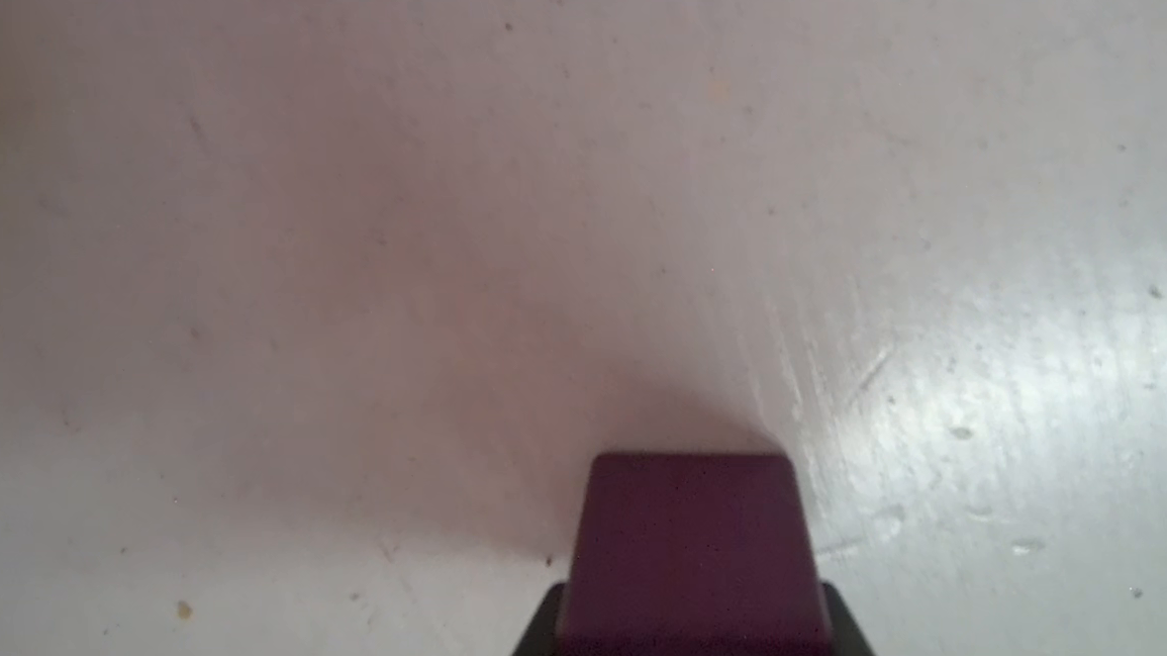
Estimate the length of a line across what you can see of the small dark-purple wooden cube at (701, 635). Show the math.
Real size ~ 3.0 cm
Edges: (559, 635), (830, 635)
Size in pixels = 830 - 559 = 271 px
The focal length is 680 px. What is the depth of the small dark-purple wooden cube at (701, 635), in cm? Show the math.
Depth = focal length * real size / size in pixels = 680 * 3.0 / 271 = 7.5 cm
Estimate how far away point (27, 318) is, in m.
0.093
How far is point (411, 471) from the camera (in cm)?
10.0
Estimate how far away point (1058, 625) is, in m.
0.106
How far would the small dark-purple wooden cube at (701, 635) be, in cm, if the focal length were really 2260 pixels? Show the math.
Depth = focal length * real size / size in pixels = 2260 * 3.0 / 271 = 25.0 cm
